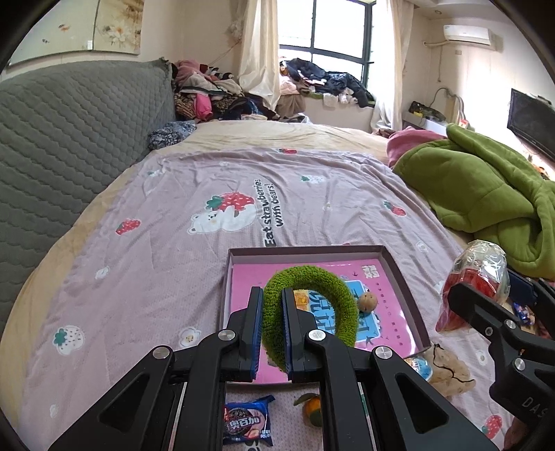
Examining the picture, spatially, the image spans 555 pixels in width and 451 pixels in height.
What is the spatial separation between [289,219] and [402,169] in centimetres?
52.2

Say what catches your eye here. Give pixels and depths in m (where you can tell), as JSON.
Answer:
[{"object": "dark blue biscuit packet", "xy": [246, 422]}, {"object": "fuzzy green ring", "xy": [313, 313]}, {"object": "small brown nut-like ball", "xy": [367, 301], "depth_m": 0.296}, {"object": "yellow wrapped snack", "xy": [301, 299], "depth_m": 0.295}]

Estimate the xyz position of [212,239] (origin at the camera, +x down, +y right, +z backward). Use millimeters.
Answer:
(3, -122, -414)

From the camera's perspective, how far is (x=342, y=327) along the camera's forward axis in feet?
0.42

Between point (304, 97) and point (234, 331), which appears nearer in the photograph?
point (234, 331)

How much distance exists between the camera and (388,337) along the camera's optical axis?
0.27 metres

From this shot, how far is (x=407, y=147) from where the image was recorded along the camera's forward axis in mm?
650

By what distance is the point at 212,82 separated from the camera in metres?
1.40

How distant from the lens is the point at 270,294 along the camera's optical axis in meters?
0.12

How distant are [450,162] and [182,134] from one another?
1237mm

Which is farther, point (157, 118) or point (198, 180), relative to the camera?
point (157, 118)

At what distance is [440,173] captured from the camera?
0.54 meters

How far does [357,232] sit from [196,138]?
0.97 metres

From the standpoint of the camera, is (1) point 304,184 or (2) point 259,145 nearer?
(1) point 304,184

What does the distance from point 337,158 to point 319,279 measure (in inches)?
30.71

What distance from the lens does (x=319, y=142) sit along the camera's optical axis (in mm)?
1014

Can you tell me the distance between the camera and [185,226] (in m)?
0.44

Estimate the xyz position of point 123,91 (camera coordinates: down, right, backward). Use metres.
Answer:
(-0.716, -0.735, -0.662)
